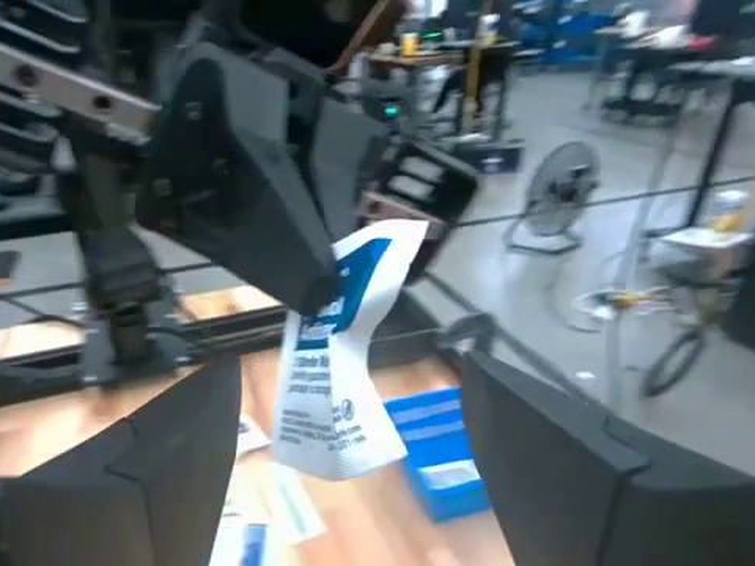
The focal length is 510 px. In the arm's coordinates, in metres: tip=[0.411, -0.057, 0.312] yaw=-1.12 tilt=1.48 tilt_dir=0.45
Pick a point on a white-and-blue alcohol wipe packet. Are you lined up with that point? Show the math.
White-and-blue alcohol wipe packet: pixel (337, 439)
Where the gripper would land if lowered straight down: (356, 371)
Offset right in the picture ~ -0.005 m
Offset up in the picture ~ -0.019 m
Picture right, in the arm's axes = (cos(yaw), sin(yaw)) = (cos(-1.12), sin(-1.12)) = (0.436, -0.900)
Picture up, in the arm's axes = (-sin(yaw), cos(yaw)) = (0.900, 0.436)
Move = offset right * picture right + offset up * picture up = -0.005 * (0.436, -0.900) + (-0.019) * (0.900, 0.436) = (-0.019, -0.004) m
New position = tip + move = (0.411, -0.057) + (-0.019, -0.004) = (0.392, -0.061) m
Distance to move = sqrt((-0.019)**2 + (-0.004)**2) = 0.019 m
Lined up (within 0.02 m)? 0.019 < 0.02, so yes
